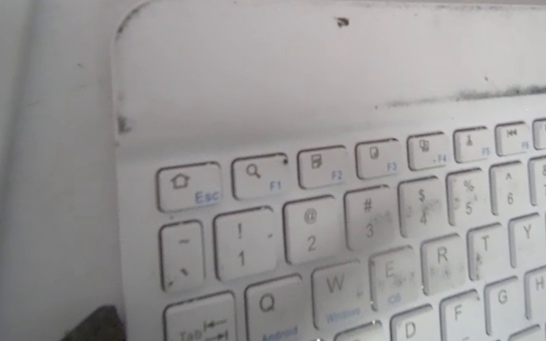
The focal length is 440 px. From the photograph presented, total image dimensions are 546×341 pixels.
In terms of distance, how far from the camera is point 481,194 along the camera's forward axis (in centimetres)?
12.9

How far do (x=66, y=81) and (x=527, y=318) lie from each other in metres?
0.14

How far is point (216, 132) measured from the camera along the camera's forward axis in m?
0.10

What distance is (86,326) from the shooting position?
0.10 metres

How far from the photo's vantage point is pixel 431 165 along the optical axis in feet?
0.40

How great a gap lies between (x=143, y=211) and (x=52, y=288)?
0.02 meters

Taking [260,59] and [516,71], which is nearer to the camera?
[260,59]

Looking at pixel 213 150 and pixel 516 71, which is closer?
pixel 213 150

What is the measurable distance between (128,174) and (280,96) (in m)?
0.04

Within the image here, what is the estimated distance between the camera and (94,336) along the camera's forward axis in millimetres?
98

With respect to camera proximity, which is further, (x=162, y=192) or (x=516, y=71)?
(x=516, y=71)

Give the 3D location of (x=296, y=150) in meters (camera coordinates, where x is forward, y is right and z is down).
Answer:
(0.111, 0.006, -0.005)

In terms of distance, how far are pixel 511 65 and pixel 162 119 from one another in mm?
103

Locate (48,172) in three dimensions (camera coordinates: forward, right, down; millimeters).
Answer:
(102, -46, -1)

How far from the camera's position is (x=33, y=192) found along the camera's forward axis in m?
0.10

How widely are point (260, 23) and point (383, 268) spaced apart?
7.0cm

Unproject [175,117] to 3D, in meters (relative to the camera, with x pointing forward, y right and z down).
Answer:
(0.103, -0.021, -0.012)

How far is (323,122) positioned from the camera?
11.2 cm

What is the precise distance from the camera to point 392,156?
0.390ft

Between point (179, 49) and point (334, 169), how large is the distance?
47mm

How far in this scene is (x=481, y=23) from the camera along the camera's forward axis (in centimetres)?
12.0
